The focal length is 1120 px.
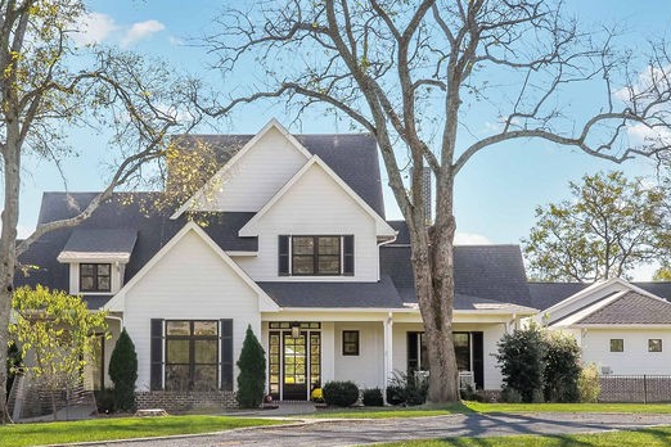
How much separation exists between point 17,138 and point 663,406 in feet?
53.2

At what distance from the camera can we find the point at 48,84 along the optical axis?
76.5 feet

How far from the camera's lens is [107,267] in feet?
110

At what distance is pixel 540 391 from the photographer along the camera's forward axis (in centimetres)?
3286

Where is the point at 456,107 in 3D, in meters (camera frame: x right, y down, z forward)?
(2.84, -2.74, 26.99)

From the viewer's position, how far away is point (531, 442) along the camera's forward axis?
16.4 m

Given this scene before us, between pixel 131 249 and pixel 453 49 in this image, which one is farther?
pixel 131 249

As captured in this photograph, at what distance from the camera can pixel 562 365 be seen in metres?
33.8

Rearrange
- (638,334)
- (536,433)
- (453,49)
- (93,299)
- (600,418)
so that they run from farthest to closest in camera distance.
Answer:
(638,334) → (93,299) → (453,49) → (600,418) → (536,433)

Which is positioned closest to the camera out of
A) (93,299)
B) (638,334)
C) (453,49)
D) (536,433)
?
(536,433)

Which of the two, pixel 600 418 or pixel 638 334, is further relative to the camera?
pixel 638 334

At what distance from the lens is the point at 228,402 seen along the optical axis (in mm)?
30345

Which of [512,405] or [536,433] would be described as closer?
[536,433]

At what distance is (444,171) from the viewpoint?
88.1ft

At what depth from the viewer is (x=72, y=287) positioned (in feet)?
109

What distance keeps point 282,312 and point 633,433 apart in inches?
594

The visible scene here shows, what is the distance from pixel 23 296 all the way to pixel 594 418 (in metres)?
13.8

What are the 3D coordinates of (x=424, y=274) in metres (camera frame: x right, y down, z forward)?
(2.08, 1.20, 26.67)

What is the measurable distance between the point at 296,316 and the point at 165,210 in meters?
6.87

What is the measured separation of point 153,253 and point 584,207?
34.0m

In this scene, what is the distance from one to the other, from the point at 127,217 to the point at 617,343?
18504 mm

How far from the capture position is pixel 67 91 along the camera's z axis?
23.6m

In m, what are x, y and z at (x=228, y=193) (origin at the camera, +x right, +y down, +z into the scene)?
(-3.48, -0.98, 36.15)
